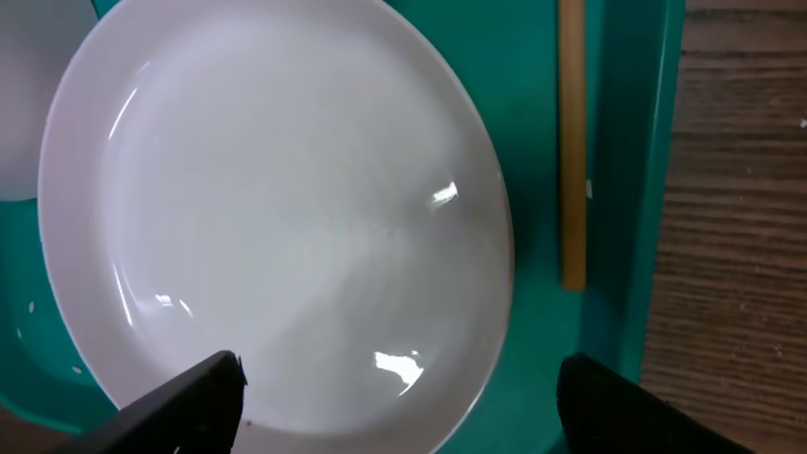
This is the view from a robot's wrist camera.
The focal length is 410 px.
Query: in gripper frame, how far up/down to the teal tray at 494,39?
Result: up by 2.8 inches
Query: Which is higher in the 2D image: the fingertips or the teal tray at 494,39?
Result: the teal tray at 494,39
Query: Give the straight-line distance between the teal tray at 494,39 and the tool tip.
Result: 4.0 inches
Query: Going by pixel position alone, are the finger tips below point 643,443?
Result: no
